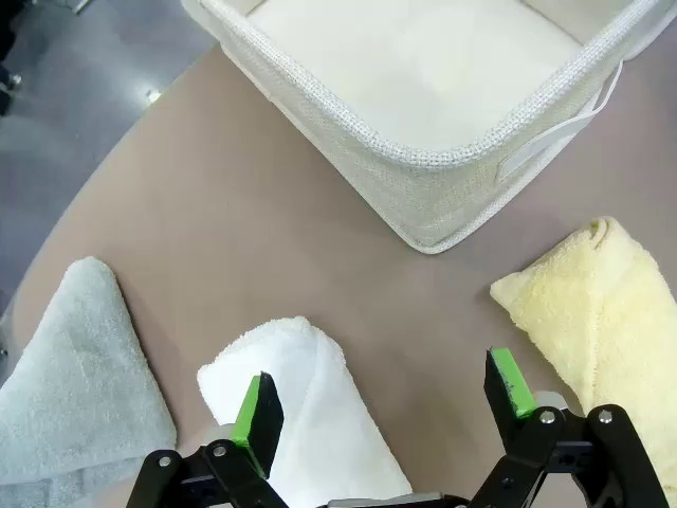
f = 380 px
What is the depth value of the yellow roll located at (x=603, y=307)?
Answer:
Estimated at 14.8 centimeters.
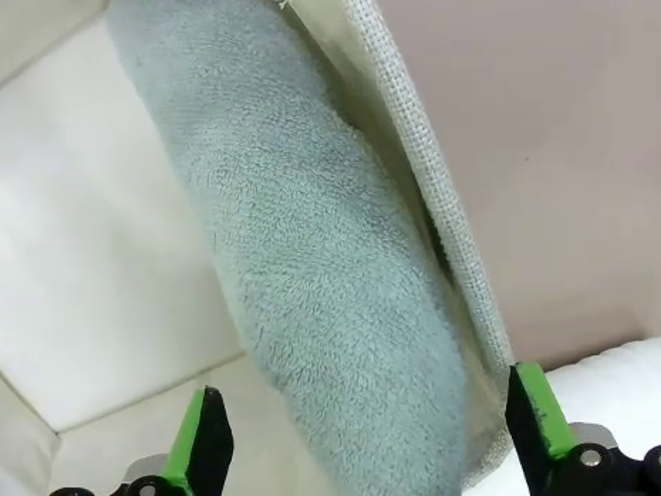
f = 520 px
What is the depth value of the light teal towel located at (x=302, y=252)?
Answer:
Estimated at 13.7 centimeters.
